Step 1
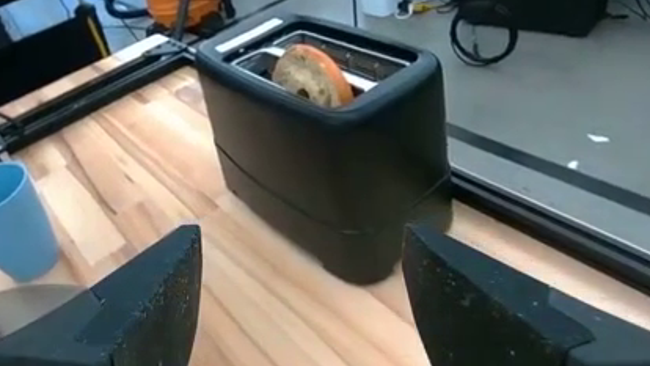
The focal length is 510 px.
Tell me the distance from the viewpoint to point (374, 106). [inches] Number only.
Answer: 13.6
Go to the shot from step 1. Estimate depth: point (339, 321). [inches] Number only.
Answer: 15.9
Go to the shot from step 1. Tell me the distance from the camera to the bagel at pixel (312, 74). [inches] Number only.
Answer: 14.8
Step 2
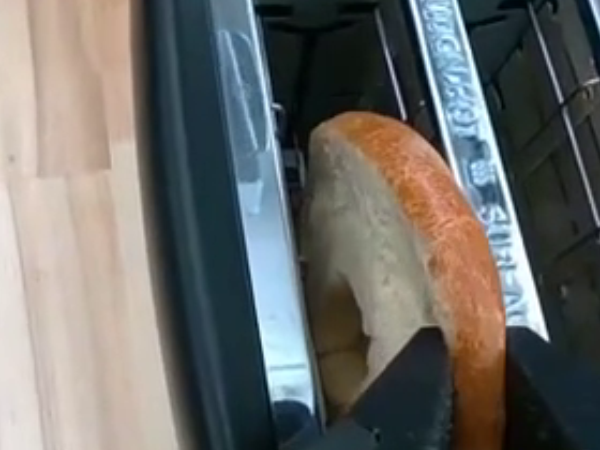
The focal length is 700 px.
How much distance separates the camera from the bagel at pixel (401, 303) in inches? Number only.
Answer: 4.6
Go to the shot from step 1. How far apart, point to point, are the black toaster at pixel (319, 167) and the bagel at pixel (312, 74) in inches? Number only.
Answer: 2.7
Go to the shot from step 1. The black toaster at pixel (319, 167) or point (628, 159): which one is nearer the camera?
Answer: black toaster at pixel (319, 167)
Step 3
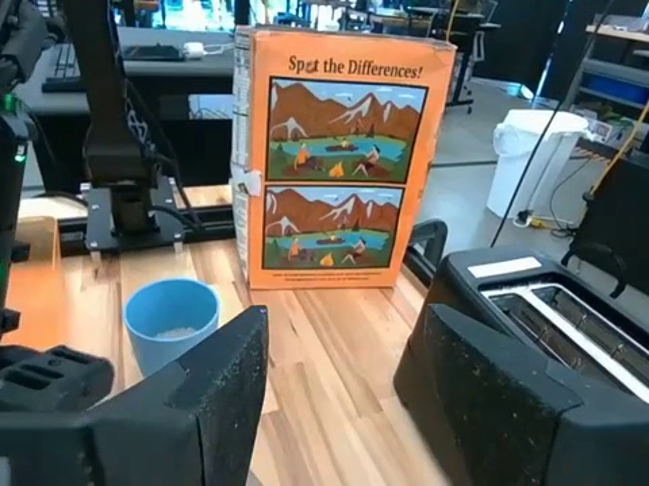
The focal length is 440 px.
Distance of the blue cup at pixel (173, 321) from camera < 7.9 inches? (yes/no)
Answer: no
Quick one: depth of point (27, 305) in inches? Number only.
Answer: 18.6
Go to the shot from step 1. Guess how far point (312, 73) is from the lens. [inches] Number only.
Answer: 14.8
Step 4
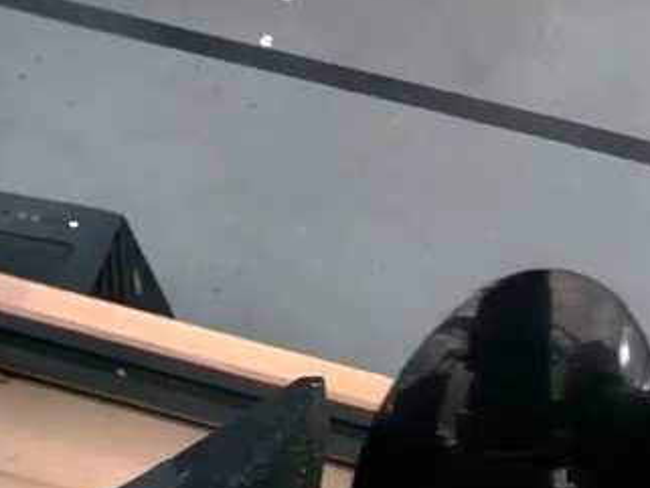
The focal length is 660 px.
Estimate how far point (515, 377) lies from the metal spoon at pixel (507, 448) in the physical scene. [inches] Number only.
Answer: 0.4
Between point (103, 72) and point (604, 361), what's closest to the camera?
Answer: point (604, 361)
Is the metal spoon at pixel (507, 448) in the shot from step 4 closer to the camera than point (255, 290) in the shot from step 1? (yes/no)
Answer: yes
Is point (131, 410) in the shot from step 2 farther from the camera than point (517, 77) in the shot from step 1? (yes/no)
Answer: no
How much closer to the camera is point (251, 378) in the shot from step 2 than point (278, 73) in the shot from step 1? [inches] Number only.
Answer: 11.6
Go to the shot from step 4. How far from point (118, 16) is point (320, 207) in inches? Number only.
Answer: 28.4
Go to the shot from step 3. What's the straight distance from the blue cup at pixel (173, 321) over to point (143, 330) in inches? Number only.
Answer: 1.2
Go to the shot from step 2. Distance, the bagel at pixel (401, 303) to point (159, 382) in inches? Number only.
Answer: 6.6
